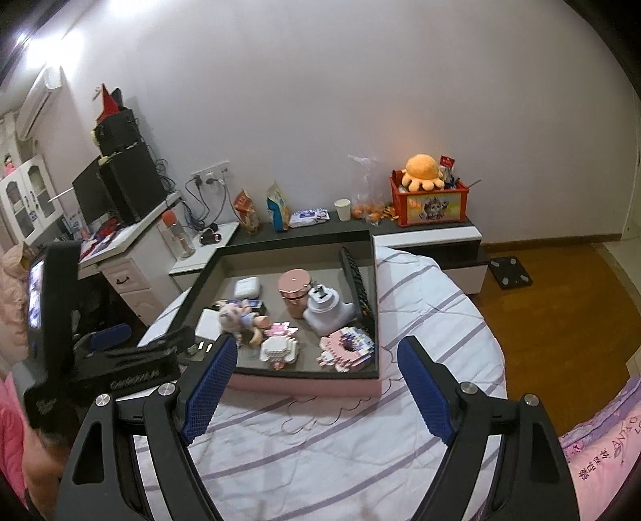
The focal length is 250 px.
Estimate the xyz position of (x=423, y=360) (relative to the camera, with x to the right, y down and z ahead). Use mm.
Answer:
(44, 34, 90)

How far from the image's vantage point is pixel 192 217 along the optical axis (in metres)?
1.313

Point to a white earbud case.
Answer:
[246, 287]

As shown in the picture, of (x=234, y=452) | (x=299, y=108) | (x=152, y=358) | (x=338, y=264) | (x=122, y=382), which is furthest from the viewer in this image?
(x=299, y=108)

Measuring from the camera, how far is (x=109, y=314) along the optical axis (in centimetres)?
134.2

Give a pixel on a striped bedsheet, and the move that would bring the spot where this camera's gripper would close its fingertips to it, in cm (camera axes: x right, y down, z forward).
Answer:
[436,320], offset (15.4, 2.2, 15.8)

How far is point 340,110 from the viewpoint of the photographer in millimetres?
928

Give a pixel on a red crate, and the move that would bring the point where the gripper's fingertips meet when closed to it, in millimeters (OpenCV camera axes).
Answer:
[431, 202], offset (490, -344, 810)

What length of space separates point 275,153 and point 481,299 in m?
1.286

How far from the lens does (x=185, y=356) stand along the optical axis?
324 mm

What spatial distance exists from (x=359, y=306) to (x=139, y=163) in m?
1.313

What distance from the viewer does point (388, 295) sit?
339 mm

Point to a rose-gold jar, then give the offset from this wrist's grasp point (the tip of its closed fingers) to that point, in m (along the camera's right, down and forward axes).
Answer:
[295, 294], offset (-0.027, -0.012, 0.182)

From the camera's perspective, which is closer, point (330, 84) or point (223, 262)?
point (223, 262)

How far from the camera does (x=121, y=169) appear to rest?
828mm

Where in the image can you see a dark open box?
(370, 256)

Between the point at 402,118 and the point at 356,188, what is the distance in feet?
1.352

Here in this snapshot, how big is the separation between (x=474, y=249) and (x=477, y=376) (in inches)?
36.47

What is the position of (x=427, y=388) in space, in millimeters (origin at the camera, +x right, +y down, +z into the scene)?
(42, 43, 79)

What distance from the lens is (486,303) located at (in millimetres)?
1063

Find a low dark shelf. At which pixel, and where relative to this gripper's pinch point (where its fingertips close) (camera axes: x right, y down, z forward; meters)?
(440, 224), offset (0.555, -0.262, 0.856)

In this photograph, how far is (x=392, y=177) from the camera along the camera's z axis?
1.066m

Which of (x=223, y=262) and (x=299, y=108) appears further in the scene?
(x=299, y=108)
